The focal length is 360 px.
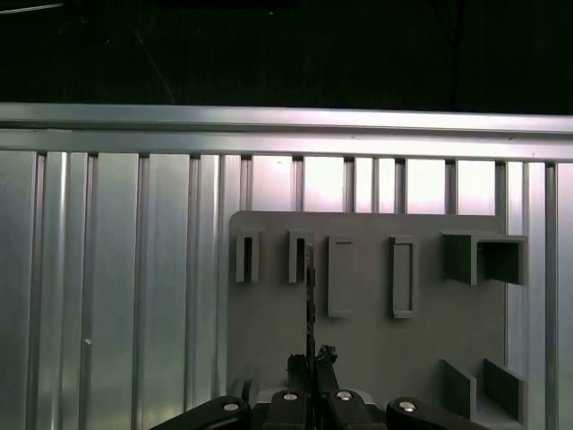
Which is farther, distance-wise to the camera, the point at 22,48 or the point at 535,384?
the point at 22,48

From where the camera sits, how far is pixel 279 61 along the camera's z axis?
41.84 inches

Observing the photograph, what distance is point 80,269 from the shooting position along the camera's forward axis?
0.266 metres

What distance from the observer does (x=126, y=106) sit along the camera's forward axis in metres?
0.268

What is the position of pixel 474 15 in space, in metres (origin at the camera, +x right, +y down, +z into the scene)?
(0.580, -0.626, 1.078)

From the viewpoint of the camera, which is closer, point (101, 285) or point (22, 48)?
point (101, 285)

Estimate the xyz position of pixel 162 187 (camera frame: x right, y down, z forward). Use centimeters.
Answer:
(-9.4, -2.4, 26.9)

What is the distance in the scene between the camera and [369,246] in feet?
0.861

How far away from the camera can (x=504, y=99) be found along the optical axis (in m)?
1.073

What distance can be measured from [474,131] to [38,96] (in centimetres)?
122.1

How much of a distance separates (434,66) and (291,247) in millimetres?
1056

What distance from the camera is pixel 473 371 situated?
26.1cm

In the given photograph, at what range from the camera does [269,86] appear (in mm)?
1061

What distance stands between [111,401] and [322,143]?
25.3 centimetres

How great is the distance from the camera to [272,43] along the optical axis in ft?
3.489

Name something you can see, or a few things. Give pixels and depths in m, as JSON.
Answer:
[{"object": "plate", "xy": [359, 348], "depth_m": 0.262}]

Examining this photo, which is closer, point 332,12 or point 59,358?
point 59,358

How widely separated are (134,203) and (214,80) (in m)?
0.895
